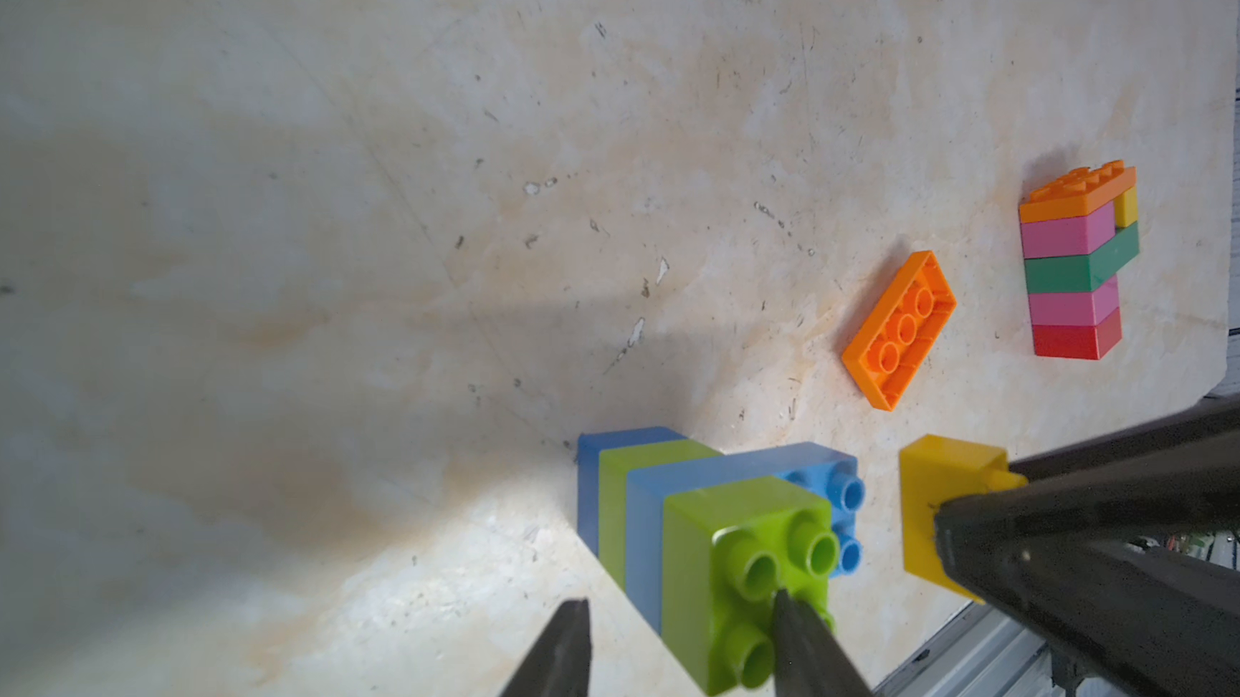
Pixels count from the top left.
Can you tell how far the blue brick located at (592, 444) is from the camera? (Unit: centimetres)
14.2 cm
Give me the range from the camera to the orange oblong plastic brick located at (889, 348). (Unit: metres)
0.208 m
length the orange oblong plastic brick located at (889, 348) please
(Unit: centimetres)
6.6 cm
